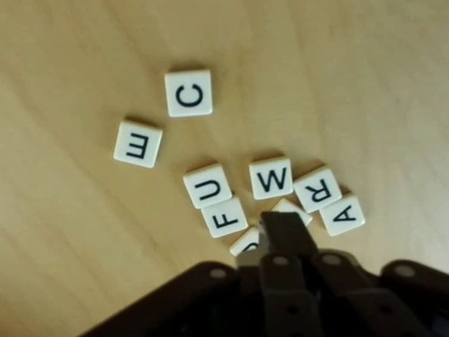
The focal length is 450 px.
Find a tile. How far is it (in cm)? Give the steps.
Location: (187, 84)
Endpoints: (166, 95), (211, 91)
Size in pixels = √((211 - 166)² + (95 - 91)²) = 45 px
Physical size ≈ 1.9 cm
Depth = focal length × physical size / size in pixels = 450 × 1.9 / 45 = 19.0 cm
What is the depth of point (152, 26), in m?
0.177
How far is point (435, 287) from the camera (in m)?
0.113
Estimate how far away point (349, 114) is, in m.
0.197
